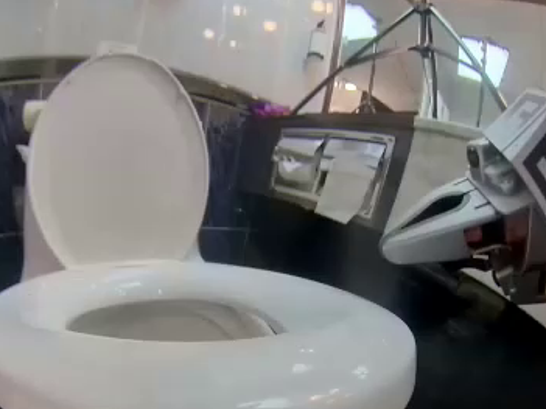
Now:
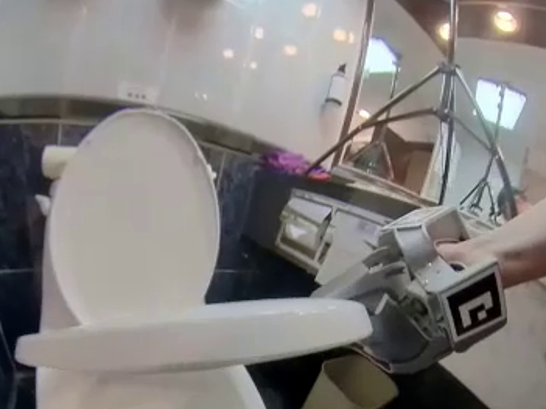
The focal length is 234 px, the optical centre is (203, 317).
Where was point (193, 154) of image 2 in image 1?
[176, 92]
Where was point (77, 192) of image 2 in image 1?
[57, 130]
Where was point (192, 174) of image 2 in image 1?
[175, 113]
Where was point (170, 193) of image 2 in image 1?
[153, 128]
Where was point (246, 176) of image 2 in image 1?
[233, 127]
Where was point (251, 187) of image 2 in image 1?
[239, 138]
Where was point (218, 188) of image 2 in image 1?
[205, 135]
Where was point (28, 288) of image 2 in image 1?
[12, 253]
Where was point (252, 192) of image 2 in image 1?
[241, 142]
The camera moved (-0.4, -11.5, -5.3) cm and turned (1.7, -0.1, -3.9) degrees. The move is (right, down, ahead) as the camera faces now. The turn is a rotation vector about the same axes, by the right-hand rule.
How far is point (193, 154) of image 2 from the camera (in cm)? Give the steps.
Match in image 1: (176, 92)
Lens distortion: too large to triangulate
Estimated depth ≈ 43.5 cm
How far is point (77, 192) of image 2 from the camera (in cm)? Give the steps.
Match in image 1: (57, 130)
Lens distortion: too large to triangulate
Estimated depth ≈ 37.5 cm
